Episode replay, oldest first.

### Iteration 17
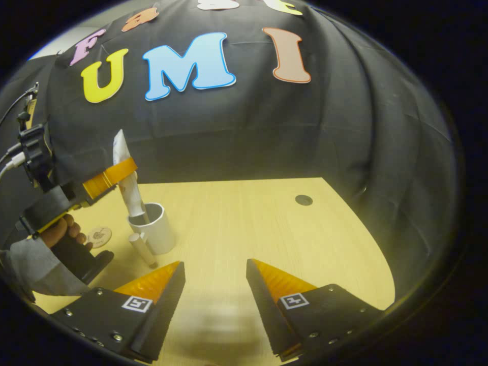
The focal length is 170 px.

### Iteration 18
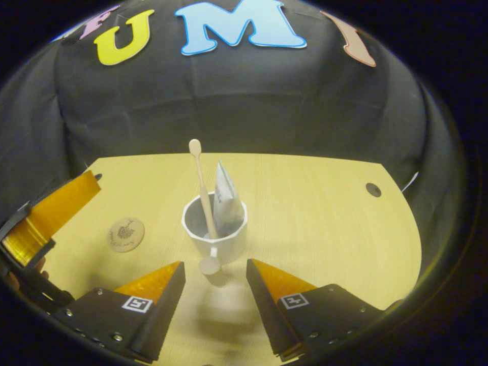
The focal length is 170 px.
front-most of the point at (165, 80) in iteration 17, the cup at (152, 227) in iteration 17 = cup at (152, 227) in iteration 17
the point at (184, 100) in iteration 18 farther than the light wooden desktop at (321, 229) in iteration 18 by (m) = 0.146
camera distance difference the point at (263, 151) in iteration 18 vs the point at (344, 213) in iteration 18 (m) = 0.212
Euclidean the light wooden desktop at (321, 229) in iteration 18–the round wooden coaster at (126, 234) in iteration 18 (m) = 0.374
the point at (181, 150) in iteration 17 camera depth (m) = 0.560
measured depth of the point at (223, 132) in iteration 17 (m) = 0.532
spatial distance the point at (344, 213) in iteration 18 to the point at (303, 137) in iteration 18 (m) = 0.276
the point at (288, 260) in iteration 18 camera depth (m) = 0.224
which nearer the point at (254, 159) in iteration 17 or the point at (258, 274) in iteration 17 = point at (258, 274) in iteration 17
